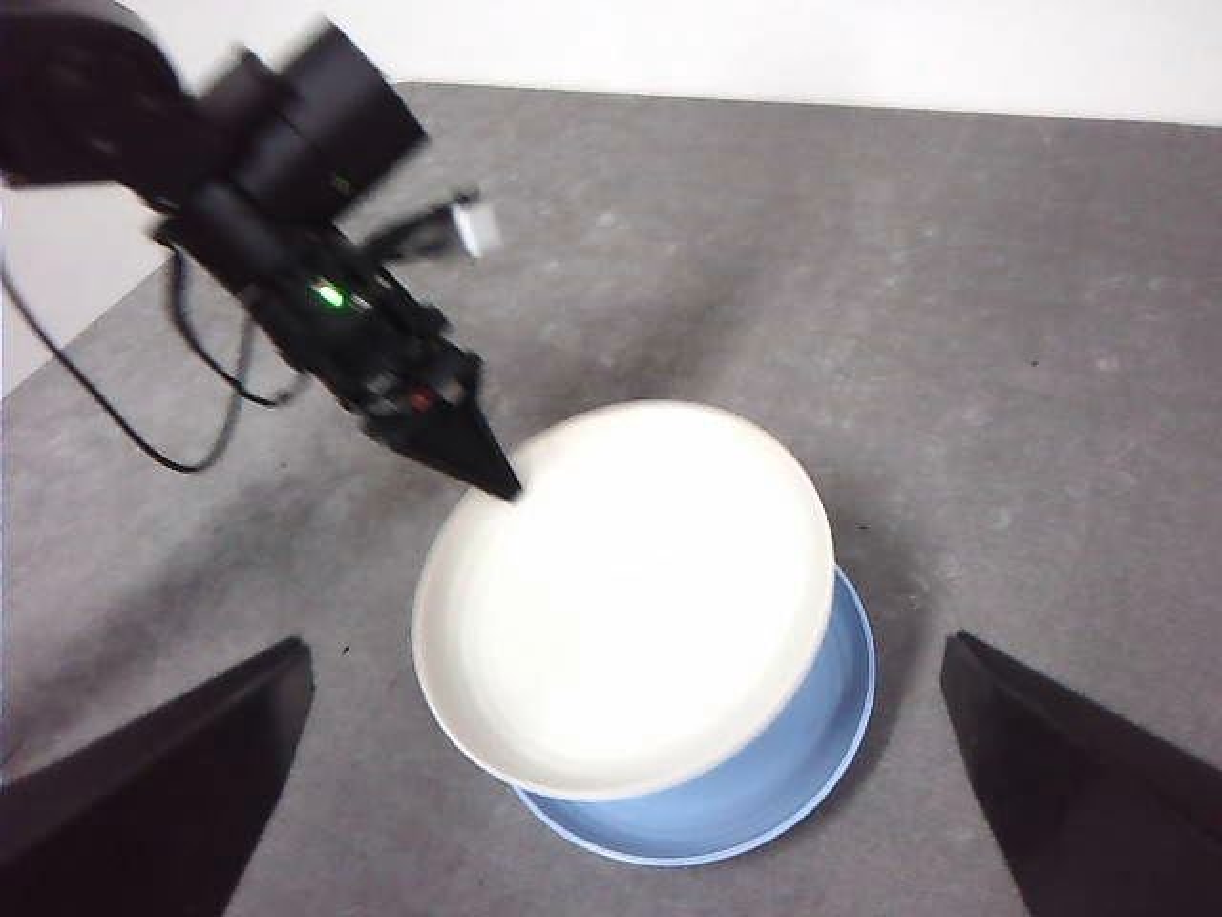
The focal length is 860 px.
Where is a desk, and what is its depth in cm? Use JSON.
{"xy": [991, 346], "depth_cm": 56.4}
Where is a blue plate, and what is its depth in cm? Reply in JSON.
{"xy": [841, 736], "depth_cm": 40.6}
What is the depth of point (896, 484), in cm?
50.9
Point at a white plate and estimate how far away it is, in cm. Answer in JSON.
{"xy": [621, 593], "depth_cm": 39.9}
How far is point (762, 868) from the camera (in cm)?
39.1
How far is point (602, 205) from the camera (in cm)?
76.6
